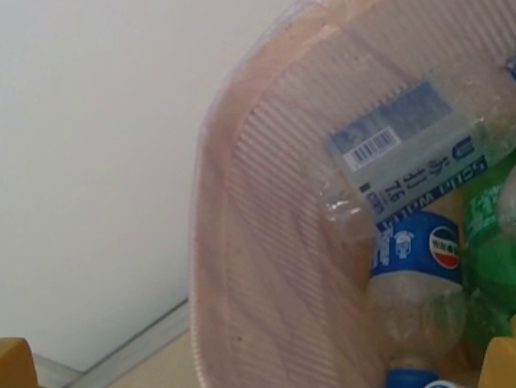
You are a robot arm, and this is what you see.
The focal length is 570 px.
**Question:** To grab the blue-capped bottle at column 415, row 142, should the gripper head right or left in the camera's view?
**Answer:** right

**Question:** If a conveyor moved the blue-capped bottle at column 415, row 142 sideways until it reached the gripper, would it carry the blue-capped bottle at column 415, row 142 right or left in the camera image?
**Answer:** left

